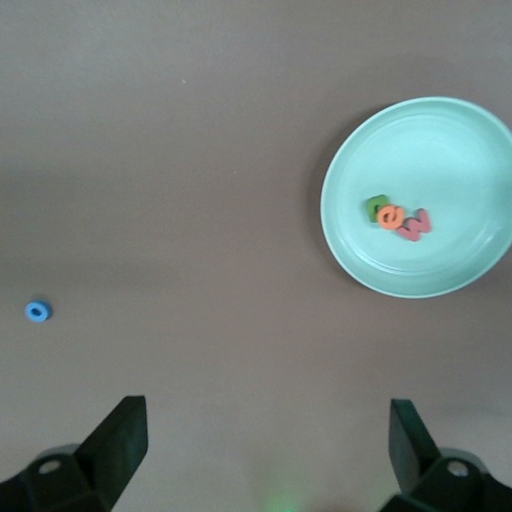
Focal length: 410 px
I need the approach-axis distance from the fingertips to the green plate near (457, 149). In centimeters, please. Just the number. 24.7
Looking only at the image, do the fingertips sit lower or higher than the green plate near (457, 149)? lower
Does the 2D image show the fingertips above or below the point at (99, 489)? above
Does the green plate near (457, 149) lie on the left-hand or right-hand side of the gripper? right
